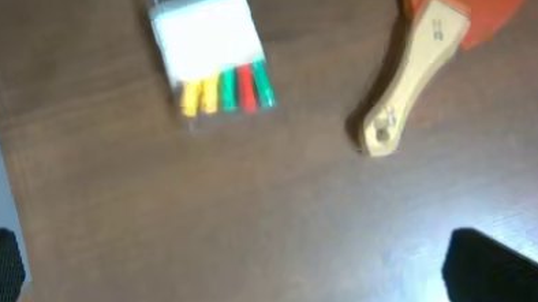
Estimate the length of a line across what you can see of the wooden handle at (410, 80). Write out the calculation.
Actual size ≈ 13.1 cm
Edges: (370, 155), (451, 6)
Size in the image = √((451 - 370)² + (155 - 6)²) = 170 px
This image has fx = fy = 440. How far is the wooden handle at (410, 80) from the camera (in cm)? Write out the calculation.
Depth = focal length · actual size / size in the image = 440 · 13.1 / 170 = 33.9 cm
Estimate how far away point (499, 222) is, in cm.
32.2
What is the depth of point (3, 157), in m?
0.327
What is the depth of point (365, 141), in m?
0.319
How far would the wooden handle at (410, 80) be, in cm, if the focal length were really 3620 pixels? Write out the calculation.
Depth = focal length · actual size / size in the image = 3620 · 13.1 / 170 = 279.0 cm
